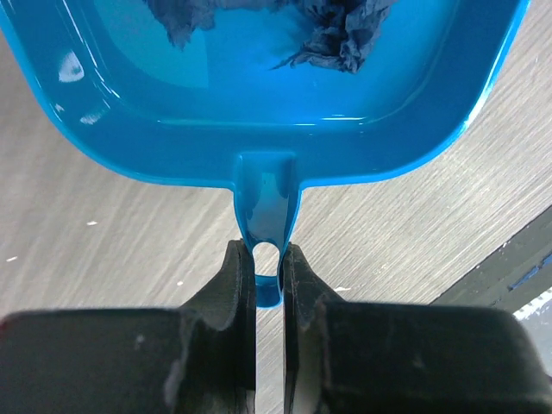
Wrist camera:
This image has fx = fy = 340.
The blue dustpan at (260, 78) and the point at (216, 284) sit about 6 centimetres from each other.
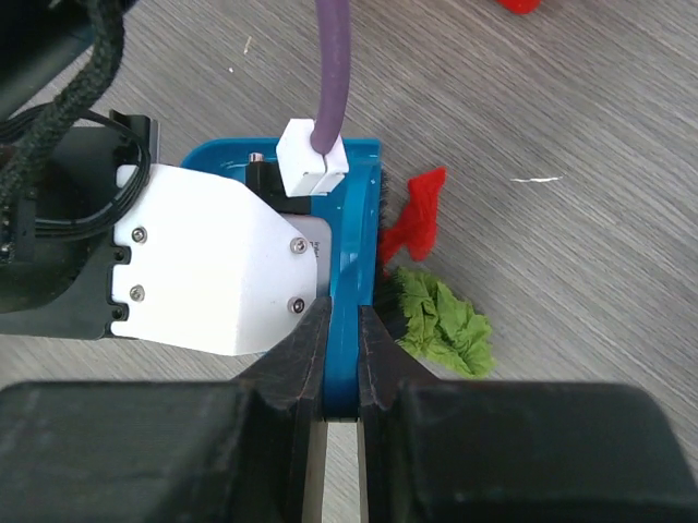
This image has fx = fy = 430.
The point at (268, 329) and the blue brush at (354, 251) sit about 4 centimetres from each other.
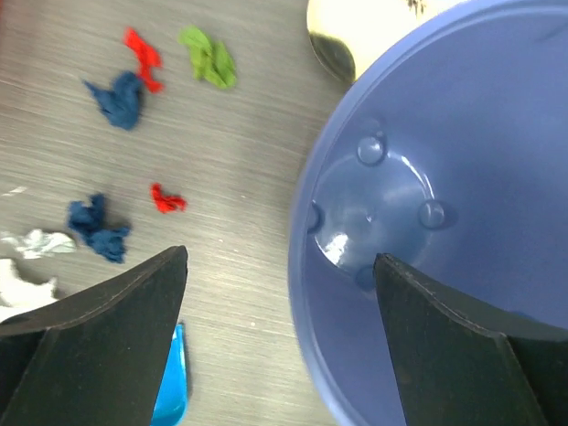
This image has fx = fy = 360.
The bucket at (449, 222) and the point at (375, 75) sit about 33 centimetres from each other.
